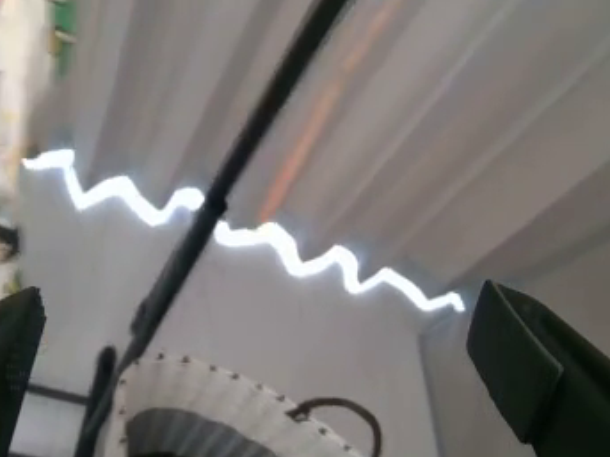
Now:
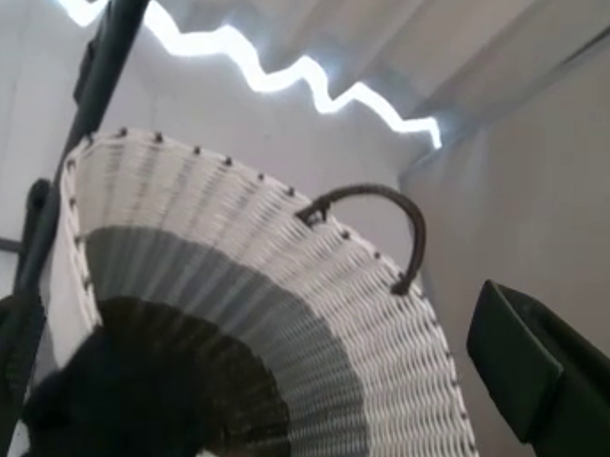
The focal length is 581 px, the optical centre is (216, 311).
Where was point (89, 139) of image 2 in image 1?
[138, 362]
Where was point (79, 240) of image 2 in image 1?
[123, 440]
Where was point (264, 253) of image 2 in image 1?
[266, 434]
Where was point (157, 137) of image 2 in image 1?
[184, 359]
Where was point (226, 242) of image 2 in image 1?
[238, 423]
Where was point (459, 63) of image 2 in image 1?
[464, 255]
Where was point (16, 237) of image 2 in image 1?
[85, 393]
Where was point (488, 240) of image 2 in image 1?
[491, 407]
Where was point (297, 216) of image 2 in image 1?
[287, 414]
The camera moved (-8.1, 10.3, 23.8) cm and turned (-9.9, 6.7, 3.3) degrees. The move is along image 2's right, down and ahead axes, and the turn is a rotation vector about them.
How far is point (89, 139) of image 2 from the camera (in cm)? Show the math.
Match in image 1: (138, 362)
Lens distortion: small
With the camera's turn undone = (138, 362) rotated by (9.9, -6.7, -3.3) degrees = (68, 268)
Parallax in y = 268 - 139 = 129 px
Pixels from centre = 268 - 311 = -43 px
Depth = (focal length × move down - pixels from centre × move ahead) / parallax = (581 × 10.3 - (-43) × 23.8) / 129 = (5984.3 - (-1023.4)) / 129 = 7007.7 / 129 = 54.3 cm
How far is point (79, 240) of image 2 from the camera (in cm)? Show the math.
Match in image 1: (123, 440)
Lens distortion: small
With the camera's turn undone = (123, 440) rotated by (9.9, -6.7, -3.3) degrees = (59, 346)
Parallax in y = 346 - 240 = 106 px
Pixels from centre = 346 - 311 = 35 px
Depth = (focal length × move down - pixels from centre × move ahead) / parallax = (581 × 10.3 - 35 × 23.8) / 106 = (5984.3 - 833) / 106 = 5151.3 / 106 = 48.6 cm
